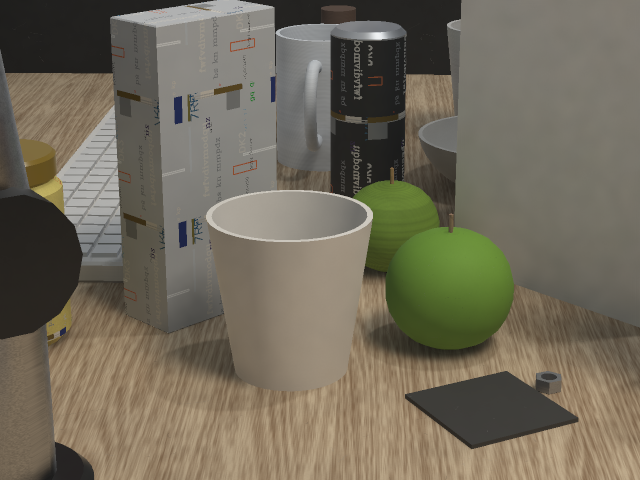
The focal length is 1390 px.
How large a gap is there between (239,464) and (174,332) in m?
0.164

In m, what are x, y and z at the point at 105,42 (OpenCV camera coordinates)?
(-0.222, -0.204, 1.436)

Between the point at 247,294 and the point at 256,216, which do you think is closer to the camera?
the point at 247,294

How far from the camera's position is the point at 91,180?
3.355 feet

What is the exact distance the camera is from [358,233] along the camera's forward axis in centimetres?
69.9

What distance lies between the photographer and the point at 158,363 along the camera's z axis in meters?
0.756

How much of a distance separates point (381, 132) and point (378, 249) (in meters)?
0.131

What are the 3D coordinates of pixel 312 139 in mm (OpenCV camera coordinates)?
(-6, -77, 1064)

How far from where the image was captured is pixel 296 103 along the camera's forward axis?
1.092 m

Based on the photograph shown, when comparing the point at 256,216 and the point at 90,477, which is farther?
the point at 256,216

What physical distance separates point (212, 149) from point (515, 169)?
19.0 centimetres

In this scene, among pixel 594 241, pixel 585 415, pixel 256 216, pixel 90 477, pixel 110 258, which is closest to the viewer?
pixel 90 477

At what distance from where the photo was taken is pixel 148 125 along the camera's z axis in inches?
29.94

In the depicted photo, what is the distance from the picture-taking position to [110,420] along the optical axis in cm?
69.1

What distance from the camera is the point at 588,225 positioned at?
2.667ft

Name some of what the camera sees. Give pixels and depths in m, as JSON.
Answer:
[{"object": "nut", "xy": [548, 382], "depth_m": 0.716}, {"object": "can", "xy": [366, 104], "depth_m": 0.956}]

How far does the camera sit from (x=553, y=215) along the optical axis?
2.727 feet

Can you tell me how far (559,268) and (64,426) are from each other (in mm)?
319
